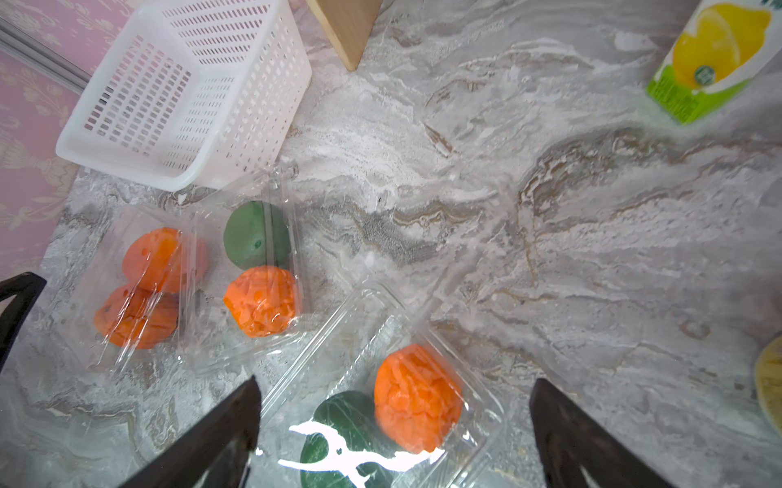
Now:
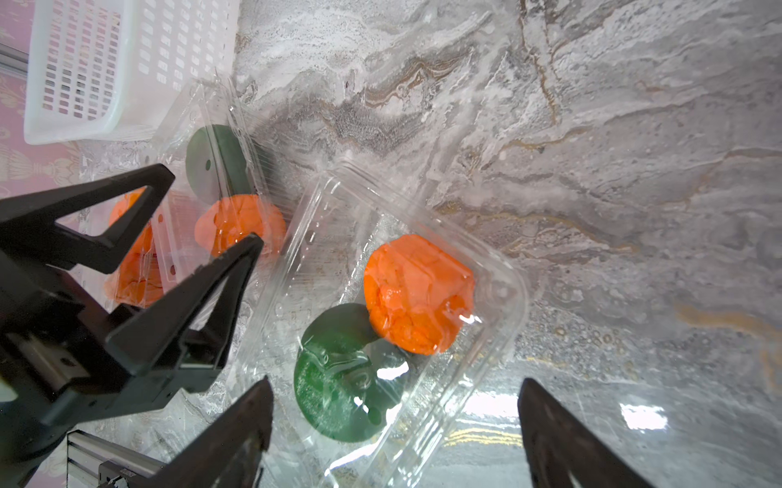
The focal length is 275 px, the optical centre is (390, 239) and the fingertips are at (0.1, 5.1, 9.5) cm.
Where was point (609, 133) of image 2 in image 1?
[568, 306]
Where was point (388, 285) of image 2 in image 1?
[398, 389]
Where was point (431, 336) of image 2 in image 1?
[427, 440]
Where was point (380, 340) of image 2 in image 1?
[382, 433]
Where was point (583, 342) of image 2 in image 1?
[539, 464]
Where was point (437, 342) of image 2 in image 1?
[430, 445]
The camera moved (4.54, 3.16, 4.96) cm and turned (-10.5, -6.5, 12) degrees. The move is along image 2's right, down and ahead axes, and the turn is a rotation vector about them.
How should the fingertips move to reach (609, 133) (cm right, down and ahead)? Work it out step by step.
In image 1: (568, 306)
Lens distortion: small, but non-square pixels can throw off triangulation
Depth by eye ≈ 14.7 cm
Right of the camera ≈ 11.7 cm
Down from the camera ≈ -5.3 cm
Offset = (right, down, depth) − fingertips = (11.7, -5.3, 14.7) − (0.1, 5.1, 9.5) = (11.6, -10.4, 5.2) cm
Would the fingertips close on that exact spot? no
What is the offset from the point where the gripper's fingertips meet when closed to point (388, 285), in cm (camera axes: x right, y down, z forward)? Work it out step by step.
In image 1: (398, 389)
Lens distortion: small
With the camera's turn undone = (398, 389) rotated by (10.5, 6.5, -12) degrees = (452, 323)
Disparity in x = 452 − 388 = 64 px
Pixels from centre = 452 − 390 = 62 px
Depth = (focal length × move right − pixels from centre × move ahead) ÷ disparity = (275 × 4.54 − 62 × 4.96) ÷ 64 = (1248.5 − 307.52) ÷ 64 = 940.98 ÷ 64 = 14.7 cm
Right of the camera ≈ -0.1 cm
Down from the camera ≈ 2.3 cm
Offset = (right, down, depth) − fingertips = (-0.1, 2.3, 14.7) − (0.1, 5.1, 9.5) = (-0.2, -2.8, 5.2) cm
Would the fingertips close on that exact spot? no
